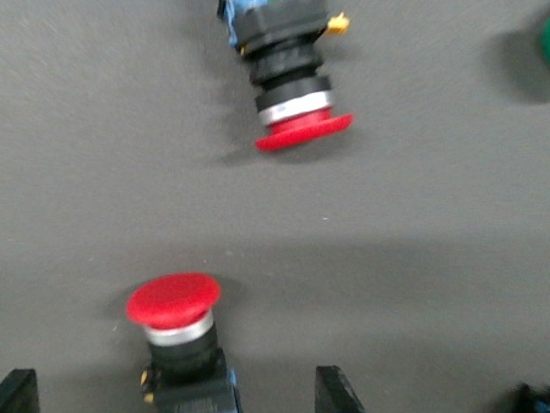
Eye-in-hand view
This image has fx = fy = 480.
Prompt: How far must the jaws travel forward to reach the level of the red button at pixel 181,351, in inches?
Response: About 1.0 inches along the axis.

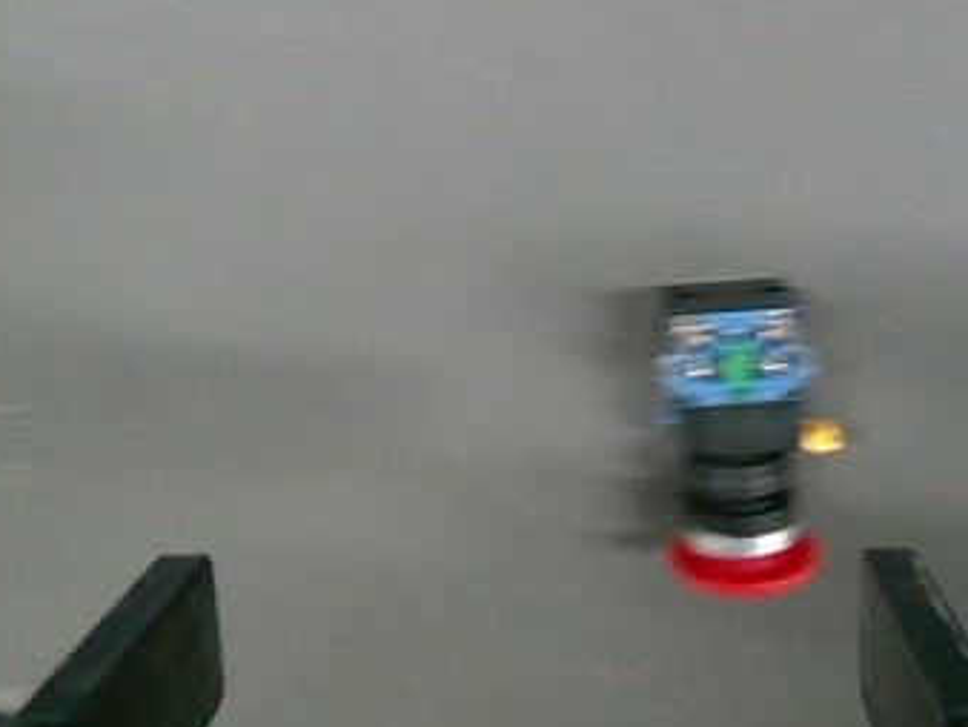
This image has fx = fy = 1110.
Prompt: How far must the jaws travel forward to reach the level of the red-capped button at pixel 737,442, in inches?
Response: About 4.3 inches along the axis.

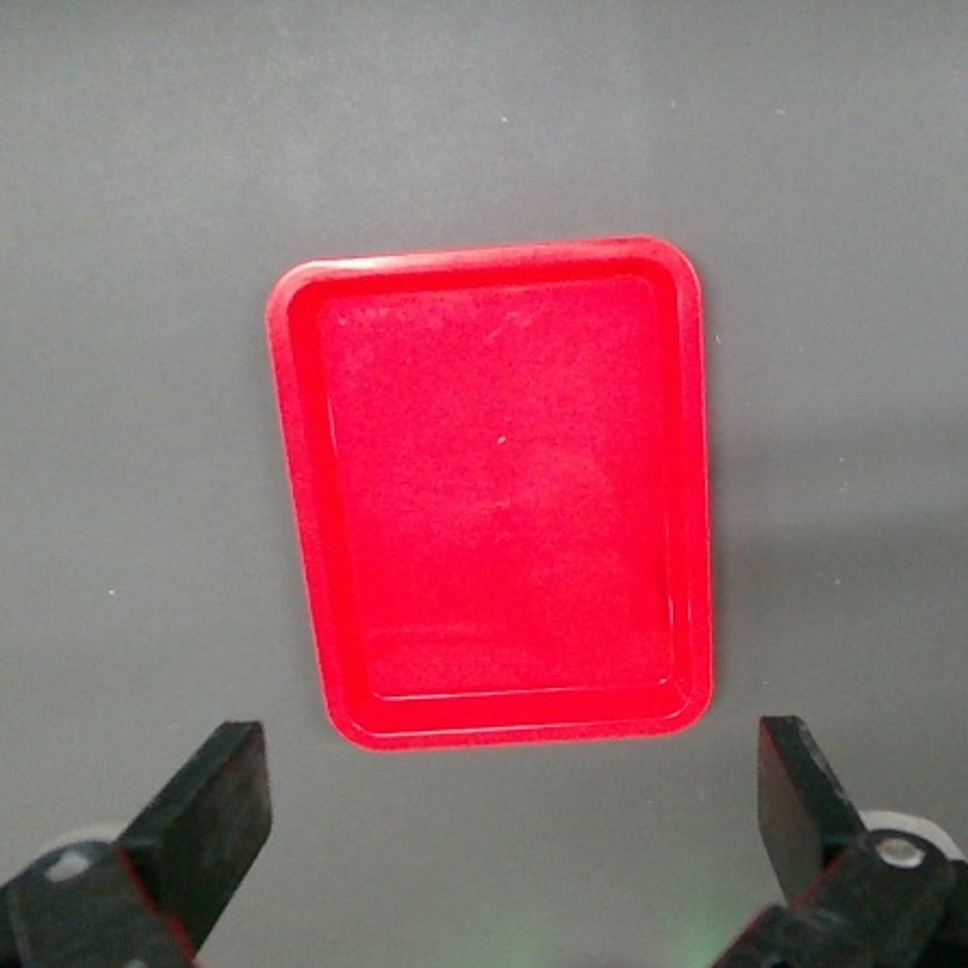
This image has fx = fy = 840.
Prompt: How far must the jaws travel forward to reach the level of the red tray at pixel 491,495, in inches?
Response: About 15.8 inches along the axis.

